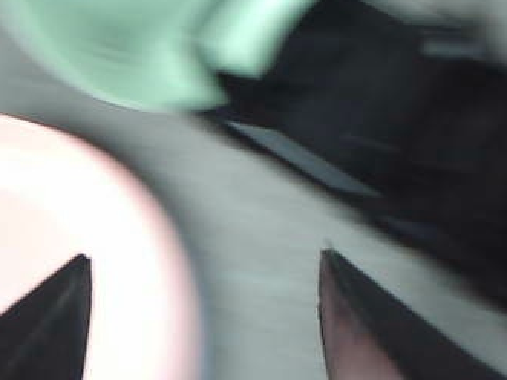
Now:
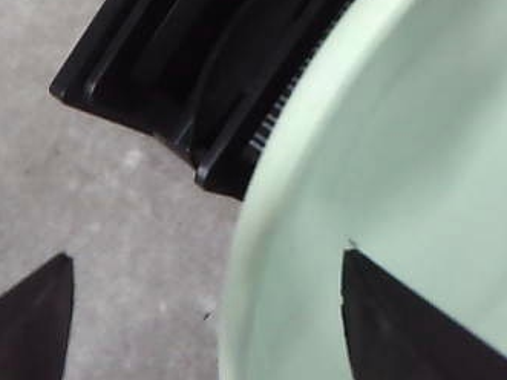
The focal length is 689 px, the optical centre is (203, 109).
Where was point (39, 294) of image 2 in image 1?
on the gripper
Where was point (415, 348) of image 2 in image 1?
on the gripper
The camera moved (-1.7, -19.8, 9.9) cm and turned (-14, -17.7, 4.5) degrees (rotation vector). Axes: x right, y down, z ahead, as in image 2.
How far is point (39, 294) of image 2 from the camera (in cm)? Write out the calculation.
In image 1: it moves with the camera, so can't triangulate
Estimated depth ≈ 10.4 cm
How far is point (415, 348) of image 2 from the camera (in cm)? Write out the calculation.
In image 1: it moves with the camera, so can't triangulate
Estimated depth ≈ 8.6 cm
